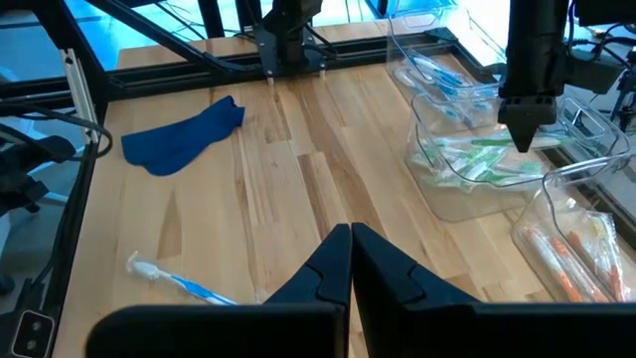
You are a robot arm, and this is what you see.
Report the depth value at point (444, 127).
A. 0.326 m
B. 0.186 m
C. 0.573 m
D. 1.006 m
C.
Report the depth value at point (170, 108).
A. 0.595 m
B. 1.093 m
A.
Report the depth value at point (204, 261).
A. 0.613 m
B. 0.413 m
B.
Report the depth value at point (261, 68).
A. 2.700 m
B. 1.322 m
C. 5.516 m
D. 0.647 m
D.
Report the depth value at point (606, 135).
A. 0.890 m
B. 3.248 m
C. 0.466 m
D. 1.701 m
C.
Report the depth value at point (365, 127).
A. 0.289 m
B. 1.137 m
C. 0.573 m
C.
